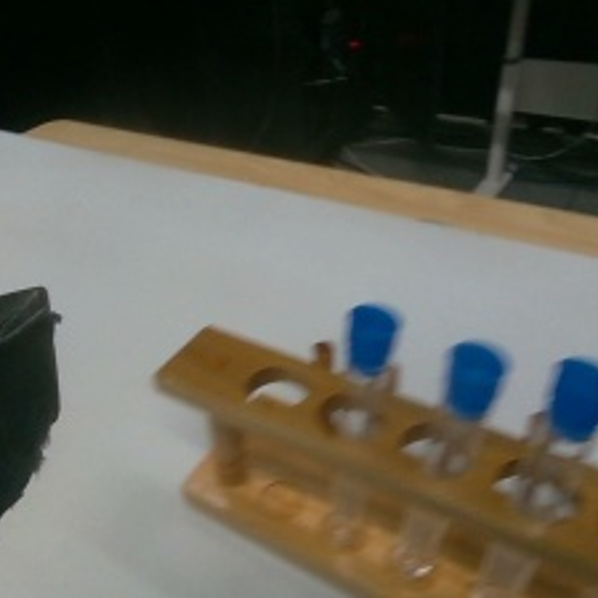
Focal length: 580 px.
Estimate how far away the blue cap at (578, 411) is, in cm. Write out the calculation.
True size ≈ 2.1 cm
Endpoints: (571, 440), (591, 362)
Size in the image = √((591 − 571)² + (440 − 362)²) = 81 px
Distance = focal length × true size / size in the image = 580 × 2.1 / 81 = 15.0 cm
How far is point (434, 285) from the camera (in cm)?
39.5
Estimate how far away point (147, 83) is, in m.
1.687
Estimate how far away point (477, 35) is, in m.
1.979
